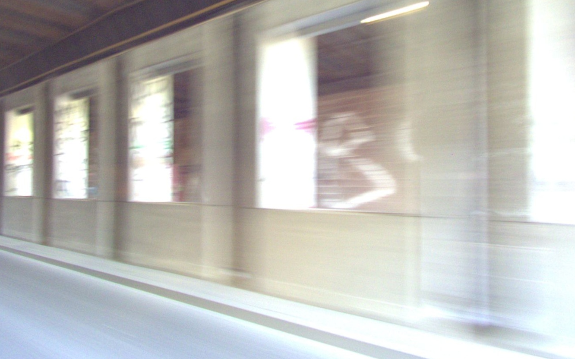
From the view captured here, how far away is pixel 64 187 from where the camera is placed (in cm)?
939

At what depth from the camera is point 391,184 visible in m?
11.3

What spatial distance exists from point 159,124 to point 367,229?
15.4ft

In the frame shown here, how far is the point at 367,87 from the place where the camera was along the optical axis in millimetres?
11324

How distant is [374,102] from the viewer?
11.6 metres

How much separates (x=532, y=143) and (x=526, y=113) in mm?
256

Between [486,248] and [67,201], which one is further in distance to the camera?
[67,201]

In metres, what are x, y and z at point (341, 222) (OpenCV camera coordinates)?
(0.60, 0.47, 4.92)

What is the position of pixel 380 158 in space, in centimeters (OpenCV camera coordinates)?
(242, -53, 1150)

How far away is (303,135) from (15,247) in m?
7.98

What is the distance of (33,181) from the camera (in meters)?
10.1

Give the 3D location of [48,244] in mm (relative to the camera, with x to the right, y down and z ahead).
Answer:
(-5654, 1509, 9777)

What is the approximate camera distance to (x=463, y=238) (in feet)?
13.9

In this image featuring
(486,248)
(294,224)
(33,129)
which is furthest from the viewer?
(33,129)

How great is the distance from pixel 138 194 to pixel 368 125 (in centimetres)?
642

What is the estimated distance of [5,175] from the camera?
1126 centimetres

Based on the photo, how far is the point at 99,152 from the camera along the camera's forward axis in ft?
26.8

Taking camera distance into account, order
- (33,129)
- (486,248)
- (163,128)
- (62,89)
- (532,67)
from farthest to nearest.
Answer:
(33,129) > (62,89) > (163,128) > (486,248) > (532,67)

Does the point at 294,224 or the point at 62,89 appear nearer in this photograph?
the point at 294,224

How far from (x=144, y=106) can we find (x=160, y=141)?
67 cm

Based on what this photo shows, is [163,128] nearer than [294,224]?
No

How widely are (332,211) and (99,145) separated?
503 cm

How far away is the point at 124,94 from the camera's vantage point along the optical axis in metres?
7.82
